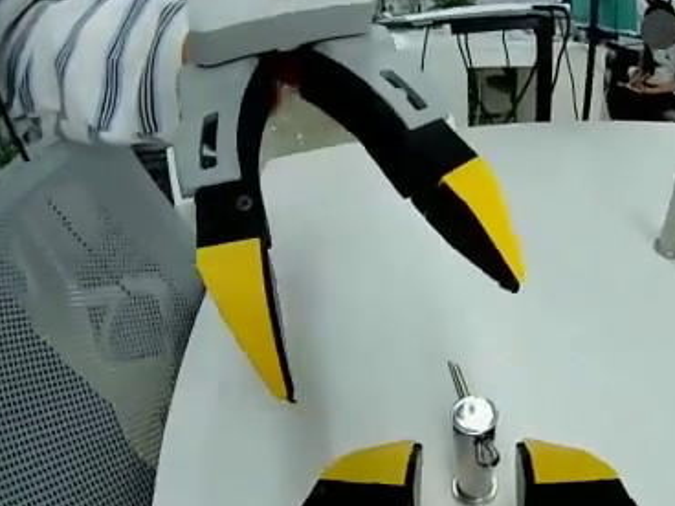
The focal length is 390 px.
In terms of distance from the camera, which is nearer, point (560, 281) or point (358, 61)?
point (358, 61)

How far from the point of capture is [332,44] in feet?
0.49

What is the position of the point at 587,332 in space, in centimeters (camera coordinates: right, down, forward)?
(13.3, 4.3, 17.5)

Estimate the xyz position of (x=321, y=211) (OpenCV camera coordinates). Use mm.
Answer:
(-15, -37, 356)

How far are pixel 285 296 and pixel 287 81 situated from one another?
0.481 feet

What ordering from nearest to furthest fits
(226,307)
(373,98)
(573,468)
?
1. (573,468)
2. (226,307)
3. (373,98)

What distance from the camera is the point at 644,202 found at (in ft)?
0.87

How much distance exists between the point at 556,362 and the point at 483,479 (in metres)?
0.09

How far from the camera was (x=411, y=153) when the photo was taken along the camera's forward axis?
5.20 inches

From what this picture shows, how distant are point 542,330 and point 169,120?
231mm

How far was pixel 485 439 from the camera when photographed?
0.09 meters

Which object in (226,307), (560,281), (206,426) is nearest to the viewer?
(226,307)

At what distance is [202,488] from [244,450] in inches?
1.23

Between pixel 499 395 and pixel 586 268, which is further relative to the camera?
pixel 586 268

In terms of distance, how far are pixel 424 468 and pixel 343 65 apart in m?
0.17

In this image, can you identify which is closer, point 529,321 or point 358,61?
point 358,61

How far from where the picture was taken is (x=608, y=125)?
17.33 inches

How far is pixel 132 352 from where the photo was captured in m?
0.23

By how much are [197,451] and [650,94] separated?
8.125ft

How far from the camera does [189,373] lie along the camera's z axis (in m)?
0.23

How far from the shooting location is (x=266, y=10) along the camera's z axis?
122 millimetres

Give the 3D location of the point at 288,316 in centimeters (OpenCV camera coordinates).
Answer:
(-3.2, 4.0, 24.8)

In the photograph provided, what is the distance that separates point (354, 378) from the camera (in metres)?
0.19
